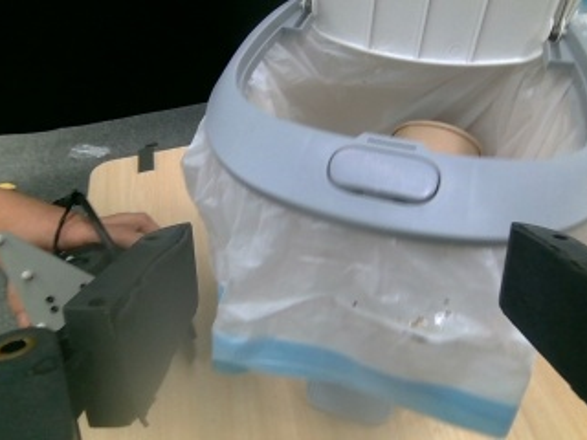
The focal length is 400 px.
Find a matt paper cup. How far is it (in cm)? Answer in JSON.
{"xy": [435, 138], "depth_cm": 29.0}
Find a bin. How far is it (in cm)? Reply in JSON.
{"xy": [411, 197], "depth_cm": 14.3}
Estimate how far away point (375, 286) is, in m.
0.163
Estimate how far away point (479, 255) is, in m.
0.141
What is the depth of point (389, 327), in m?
0.164
